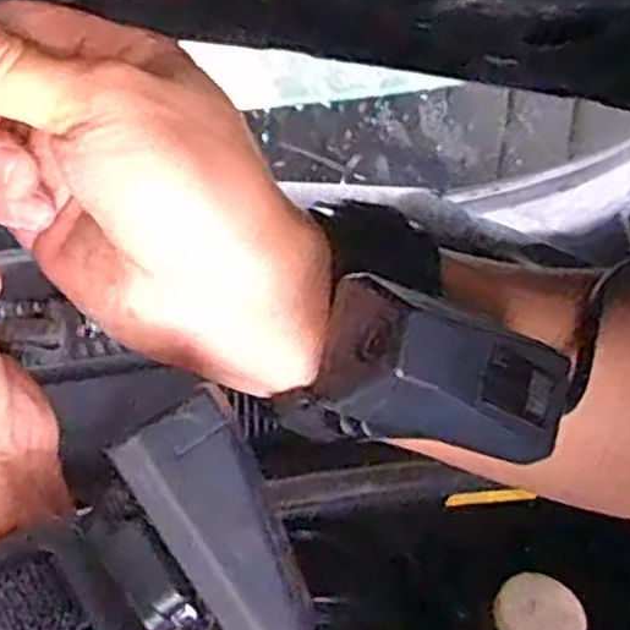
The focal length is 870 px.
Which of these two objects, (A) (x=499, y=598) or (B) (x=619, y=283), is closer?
(B) (x=619, y=283)

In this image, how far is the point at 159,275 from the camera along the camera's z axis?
231 mm

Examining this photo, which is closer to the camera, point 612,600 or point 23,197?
point 23,197

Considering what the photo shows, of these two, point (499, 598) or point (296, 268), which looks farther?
point (499, 598)

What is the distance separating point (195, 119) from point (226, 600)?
12.3 centimetres

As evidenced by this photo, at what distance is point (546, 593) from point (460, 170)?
0.252 m

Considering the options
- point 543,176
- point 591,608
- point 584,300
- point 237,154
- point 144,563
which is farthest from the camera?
point 543,176

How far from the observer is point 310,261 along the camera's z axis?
0.240 metres

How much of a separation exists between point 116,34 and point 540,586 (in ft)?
1.244

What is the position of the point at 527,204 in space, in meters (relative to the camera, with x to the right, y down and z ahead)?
(0.130, -0.067, 0.564)

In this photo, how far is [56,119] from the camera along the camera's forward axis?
0.732ft

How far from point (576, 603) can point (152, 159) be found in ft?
1.246

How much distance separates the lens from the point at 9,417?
0.688ft

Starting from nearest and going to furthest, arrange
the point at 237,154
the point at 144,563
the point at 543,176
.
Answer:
the point at 144,563, the point at 237,154, the point at 543,176

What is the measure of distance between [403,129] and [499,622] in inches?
11.26

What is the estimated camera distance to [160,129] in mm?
220

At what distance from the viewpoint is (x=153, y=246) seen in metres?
0.227

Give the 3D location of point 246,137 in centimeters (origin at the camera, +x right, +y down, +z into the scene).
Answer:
(-1.9, -4.9, 24.4)

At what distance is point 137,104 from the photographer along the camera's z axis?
0.219m

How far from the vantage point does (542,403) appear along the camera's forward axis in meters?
0.230

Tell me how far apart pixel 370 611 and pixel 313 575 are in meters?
0.035

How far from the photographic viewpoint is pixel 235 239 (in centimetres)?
23.1

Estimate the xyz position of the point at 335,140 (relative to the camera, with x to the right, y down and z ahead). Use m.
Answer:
(0.011, -0.098, 0.501)
